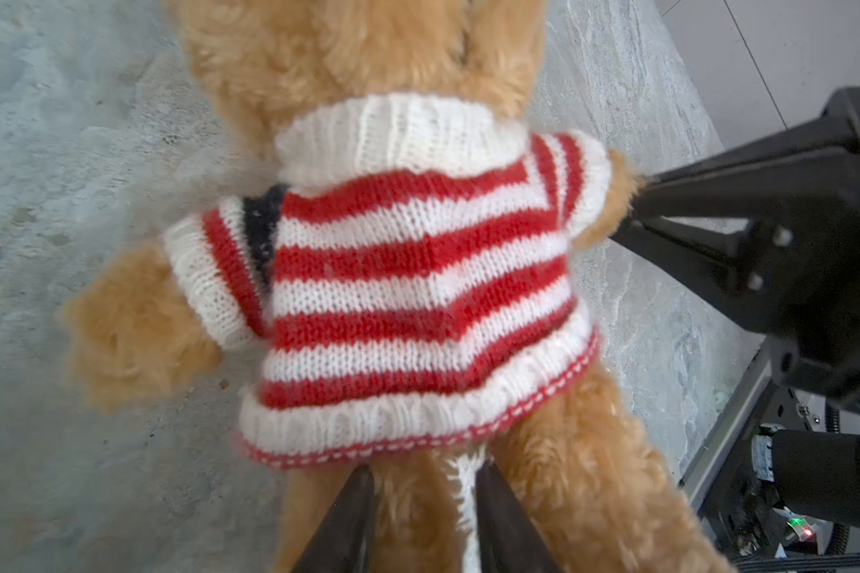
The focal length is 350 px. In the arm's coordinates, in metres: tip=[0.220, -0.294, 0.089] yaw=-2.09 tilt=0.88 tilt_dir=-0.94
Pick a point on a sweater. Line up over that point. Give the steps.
Sweater: pixel (391, 267)
Where the gripper would land: (421, 483)
Error right in the image ≈ -0.018 m
Error up in the image ≈ 0.048 m
Image right, in the arm's axes = (cos(yaw), sin(yaw)) = (cos(-2.09), sin(-2.09)) = (-0.496, -0.868)
Image up, in the arm's axes = (-sin(yaw), cos(yaw)) = (0.868, -0.496)
Move = error right × image right + error up × image up = -0.018 × (-0.496, -0.868) + 0.048 × (0.868, -0.496) = (0.051, -0.008) m
Goal = tip + move = (0.220, -0.294) + (0.051, -0.008) = (0.271, -0.302) m
Length of the move = √(0.051² + (-0.008)²) = 0.052 m
Lined up before the move (within 0.02 m)? 0.052 ≥ 0.02, so no
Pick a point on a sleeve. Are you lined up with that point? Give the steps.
Sleeve: pixel (574, 165)
Where the gripper would land: (421, 483)
Error right in the image ≈ 0.060 m
Error up in the image ≈ 0.102 m
Image right, in the arm's axes = (cos(yaw), sin(yaw)) = (cos(-2.09), sin(-2.09)) = (-0.496, -0.868)
Image up, in the arm's axes = (-sin(yaw), cos(yaw)) = (0.868, -0.496)
Move = error right × image right + error up × image up = 0.060 × (-0.496, -0.868) + 0.102 × (0.868, -0.496) = (0.059, -0.103) m
Goal = tip + move = (0.220, -0.294) + (0.059, -0.103) = (0.279, -0.397) m
Length of the move = √(0.059² + (-0.103)²) = 0.119 m
Lined up (within 0.02 m)? 0.119 ≥ 0.02, so no
